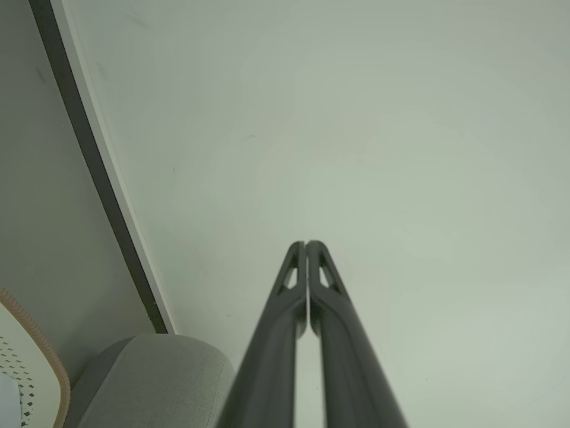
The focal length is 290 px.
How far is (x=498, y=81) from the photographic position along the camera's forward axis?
52.7 centimetres

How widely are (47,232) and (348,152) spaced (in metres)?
0.63

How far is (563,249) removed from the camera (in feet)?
2.26

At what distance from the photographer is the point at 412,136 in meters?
0.59

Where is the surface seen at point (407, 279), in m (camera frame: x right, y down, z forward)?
(0.342, 0.182, 0.779)

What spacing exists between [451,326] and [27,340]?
1.00 metres

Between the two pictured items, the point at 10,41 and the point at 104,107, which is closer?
the point at 10,41

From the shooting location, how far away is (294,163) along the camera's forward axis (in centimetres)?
64.1

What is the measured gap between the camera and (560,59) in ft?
1.63

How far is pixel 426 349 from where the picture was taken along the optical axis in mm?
915

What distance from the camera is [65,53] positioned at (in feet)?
1.84

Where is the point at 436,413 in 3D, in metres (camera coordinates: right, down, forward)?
(0.632, 0.835, 1.118)

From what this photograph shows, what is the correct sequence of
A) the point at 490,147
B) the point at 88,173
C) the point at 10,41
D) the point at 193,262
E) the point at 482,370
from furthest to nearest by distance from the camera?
the point at 482,370 > the point at 193,262 > the point at 88,173 > the point at 490,147 > the point at 10,41

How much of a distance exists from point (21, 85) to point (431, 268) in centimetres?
96.9

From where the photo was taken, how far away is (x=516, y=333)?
33.35 inches

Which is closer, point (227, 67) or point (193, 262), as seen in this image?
point (227, 67)

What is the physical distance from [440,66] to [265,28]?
1.081ft

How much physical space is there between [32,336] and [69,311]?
27.9cm

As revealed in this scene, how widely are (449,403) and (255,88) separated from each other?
4.360 ft

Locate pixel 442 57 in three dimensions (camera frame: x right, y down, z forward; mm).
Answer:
(290, -288, 519)

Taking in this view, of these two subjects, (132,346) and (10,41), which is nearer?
(10,41)

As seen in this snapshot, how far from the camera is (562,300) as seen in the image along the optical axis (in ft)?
2.51

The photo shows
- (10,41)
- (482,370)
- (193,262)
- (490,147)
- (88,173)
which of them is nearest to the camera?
(10,41)
